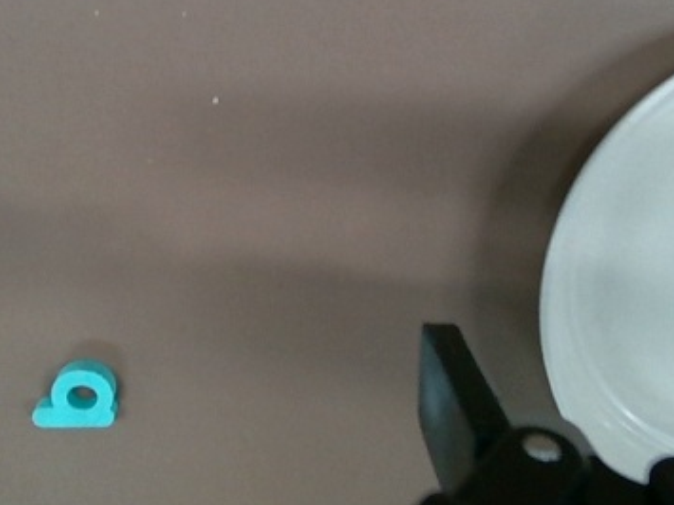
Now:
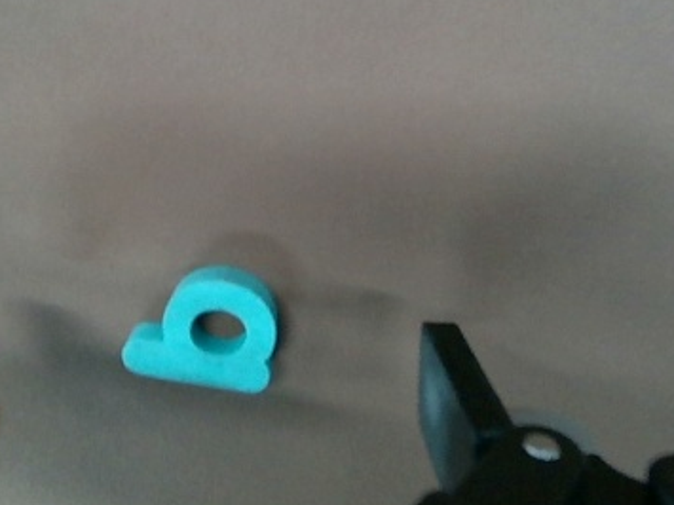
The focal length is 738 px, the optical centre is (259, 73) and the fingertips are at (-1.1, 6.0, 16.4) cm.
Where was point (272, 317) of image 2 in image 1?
[110, 386]
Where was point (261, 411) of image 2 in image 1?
[115, 435]
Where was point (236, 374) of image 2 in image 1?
[95, 418]
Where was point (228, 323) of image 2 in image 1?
[87, 392]
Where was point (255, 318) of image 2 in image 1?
[101, 388]
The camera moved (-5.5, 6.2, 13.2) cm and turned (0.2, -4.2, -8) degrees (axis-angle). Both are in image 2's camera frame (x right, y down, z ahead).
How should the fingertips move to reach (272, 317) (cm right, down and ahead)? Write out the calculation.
Same point in image 1: (110, 386)
Lens distortion: small
Without the rotation = (110, 386) rotated by (-0.2, 4.2, 8) degrees = (124, 365)
Disparity in x = 124 − 272 = -148 px
Pixels from centre = 124 − 259 = -135 px
Depth = (focal length × move right − pixels from centre × move ahead) / disparity = (738 × (-5.5) − (-135) × 13.2) / (-148) = (-4059 − (-1782)) / (-148) = -2277 / (-148) = 15.4 cm
Right of the camera = (x − centre x) × depth / focal length = (272 − 259) × 15.4 / 738 = 0.3 cm
Down from the camera = (y − centre y) × depth / focal length = (317 − 73) × 15.4 / 738 = 5.1 cm
Offset = (right, down, depth) − fingertips = (0.3, 5.1, 15.4) − (-1.1, 6.0, 16.4) = (1.4, -0.9, -1.0) cm
Between the fingers? yes
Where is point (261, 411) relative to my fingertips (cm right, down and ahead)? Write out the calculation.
Same point in image 1: (115, 435)
Lens distortion: small
Without the rotation = (115, 435) rotated by (-0.2, 4.2, 8) degrees = (122, 414)
Disparity in x = 122 − 261 = -139 px
Pixels from centre = 122 − 259 = -137 px
Depth = (focal length × move right − pixels from centre × move ahead) / disparity = (738 × (-5.5) − (-137) × 13.2) / (-139) = (-4059 − (-1808.4)) / (-139) = -2250.6 / (-139) = 16.2 cm
Right of the camera = (x − centre x) × depth / focal length = (261 − 259) × 16.2 / 738 = 0.0 cm
Down from the camera = (y − centre y) × depth / focal length = (411 − 73) × 16.2 / 738 = 7.4 cm
Offset = (right, down, depth) − fingertips = (0.0, 7.4, 16.2) − (-1.1, 6.0, 16.4) = (1.1, 1.4, -0.2) cm
Between the fingers? maybe
